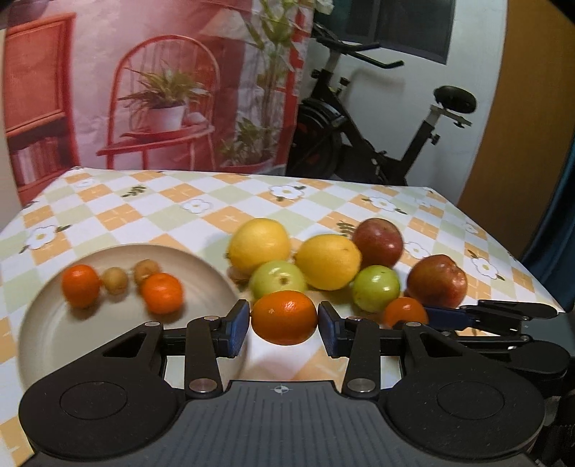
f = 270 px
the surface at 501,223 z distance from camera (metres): 0.67
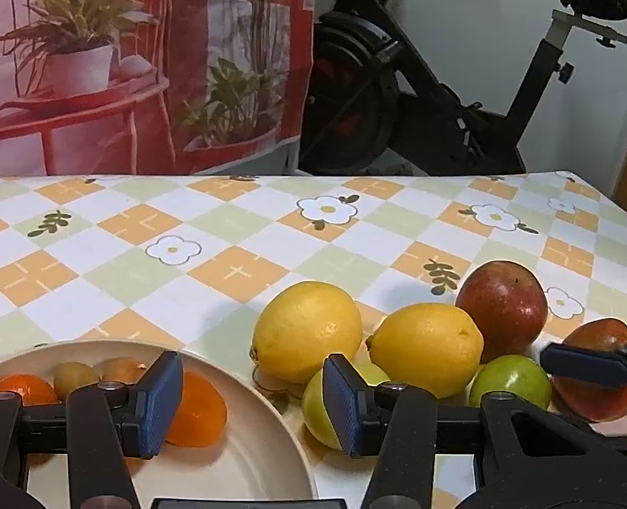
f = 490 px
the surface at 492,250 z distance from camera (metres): 0.43
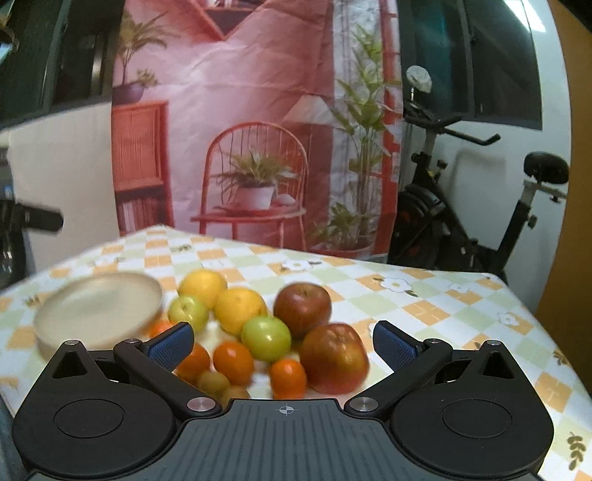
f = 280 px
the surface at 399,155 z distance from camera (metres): 1.19
